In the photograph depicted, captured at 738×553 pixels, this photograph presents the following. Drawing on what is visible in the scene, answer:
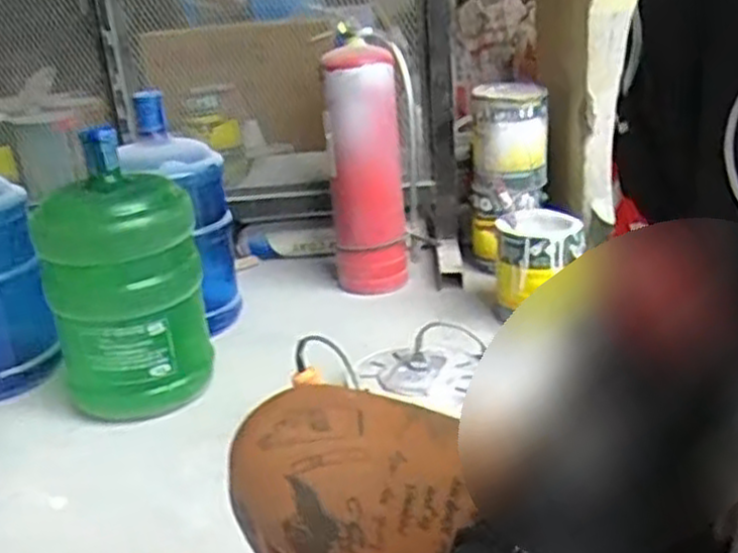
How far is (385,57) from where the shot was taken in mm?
1546

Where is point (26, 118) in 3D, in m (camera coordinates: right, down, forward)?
(-0.788, -0.364, 1.814)

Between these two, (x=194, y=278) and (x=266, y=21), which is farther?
(x=266, y=21)

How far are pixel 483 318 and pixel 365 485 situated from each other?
107.4cm

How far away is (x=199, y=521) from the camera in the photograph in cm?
107.1

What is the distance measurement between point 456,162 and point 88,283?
3.068 ft

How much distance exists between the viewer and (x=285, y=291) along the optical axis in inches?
66.12

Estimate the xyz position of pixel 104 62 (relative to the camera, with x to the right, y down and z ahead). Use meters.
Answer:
(-0.531, -0.431, 1.582)

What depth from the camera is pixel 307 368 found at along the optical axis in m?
1.19

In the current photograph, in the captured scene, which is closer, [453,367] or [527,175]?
[453,367]

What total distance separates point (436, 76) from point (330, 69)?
29.8cm

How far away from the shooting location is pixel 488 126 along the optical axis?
1.59m

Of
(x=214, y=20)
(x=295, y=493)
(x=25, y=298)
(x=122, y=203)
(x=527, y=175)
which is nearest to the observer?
(x=295, y=493)

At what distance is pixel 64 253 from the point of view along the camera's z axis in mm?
1200

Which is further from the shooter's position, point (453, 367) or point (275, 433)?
point (453, 367)

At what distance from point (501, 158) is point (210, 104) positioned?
0.75 m

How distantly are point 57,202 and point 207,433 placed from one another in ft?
1.43

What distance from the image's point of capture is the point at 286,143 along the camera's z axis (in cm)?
229.1

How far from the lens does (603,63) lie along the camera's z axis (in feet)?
4.80

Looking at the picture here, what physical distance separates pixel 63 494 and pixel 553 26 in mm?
1232

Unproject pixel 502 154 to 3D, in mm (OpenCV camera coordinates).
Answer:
(273, -249, 1615)

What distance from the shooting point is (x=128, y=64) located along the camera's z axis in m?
1.71

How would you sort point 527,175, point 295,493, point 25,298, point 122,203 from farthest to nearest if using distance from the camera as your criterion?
point 527,175
point 25,298
point 122,203
point 295,493
